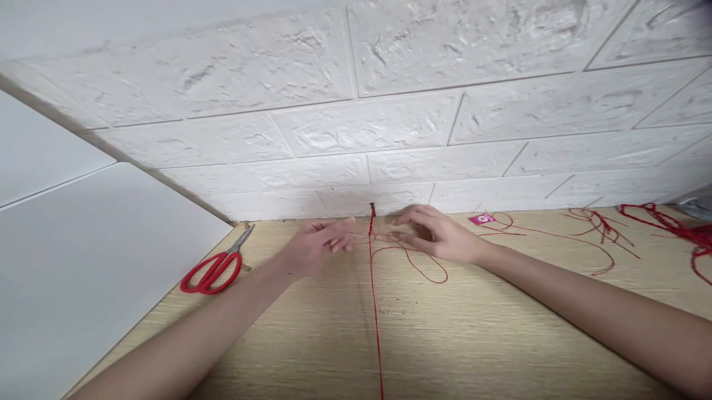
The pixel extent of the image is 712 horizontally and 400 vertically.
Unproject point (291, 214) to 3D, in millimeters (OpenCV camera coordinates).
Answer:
(-147, 39, 374)

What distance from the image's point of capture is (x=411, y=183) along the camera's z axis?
28.7 centimetres

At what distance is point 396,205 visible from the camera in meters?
0.34

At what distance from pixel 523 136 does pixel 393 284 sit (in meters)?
0.31

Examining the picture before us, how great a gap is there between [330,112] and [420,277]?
31.6 cm

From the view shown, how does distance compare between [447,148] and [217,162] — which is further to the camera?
[217,162]

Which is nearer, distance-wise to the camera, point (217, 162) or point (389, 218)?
point (217, 162)

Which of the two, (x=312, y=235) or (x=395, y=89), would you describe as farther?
(x=312, y=235)

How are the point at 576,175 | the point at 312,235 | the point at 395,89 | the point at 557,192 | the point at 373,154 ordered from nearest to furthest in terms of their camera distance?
1. the point at 395,89
2. the point at 312,235
3. the point at 373,154
4. the point at 576,175
5. the point at 557,192

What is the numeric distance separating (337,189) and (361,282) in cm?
19.9

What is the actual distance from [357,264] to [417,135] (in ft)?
0.88

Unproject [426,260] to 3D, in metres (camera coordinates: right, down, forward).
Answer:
(0.109, 0.129, 0.285)

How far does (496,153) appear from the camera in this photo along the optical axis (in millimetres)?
234

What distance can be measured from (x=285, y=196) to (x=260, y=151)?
0.373ft

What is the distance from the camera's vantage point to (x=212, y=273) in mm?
309

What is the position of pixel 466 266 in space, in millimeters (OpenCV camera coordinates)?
(168, 139, 275)

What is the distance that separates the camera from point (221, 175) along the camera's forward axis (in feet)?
0.92

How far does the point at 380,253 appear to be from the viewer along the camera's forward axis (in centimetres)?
30.4

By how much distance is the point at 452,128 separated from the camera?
20.3cm

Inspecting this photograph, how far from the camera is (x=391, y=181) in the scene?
0.918 feet

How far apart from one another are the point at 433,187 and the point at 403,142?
0.406ft

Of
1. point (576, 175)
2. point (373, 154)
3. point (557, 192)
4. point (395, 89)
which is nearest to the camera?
point (395, 89)

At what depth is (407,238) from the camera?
28.5cm
